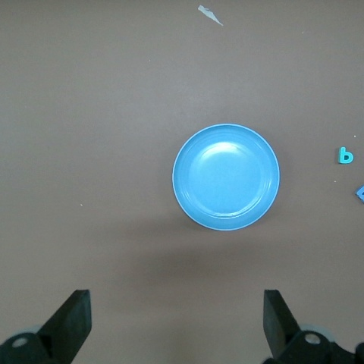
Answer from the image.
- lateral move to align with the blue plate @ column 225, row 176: 6.5 cm to the right.
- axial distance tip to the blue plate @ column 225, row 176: 39.9 cm.
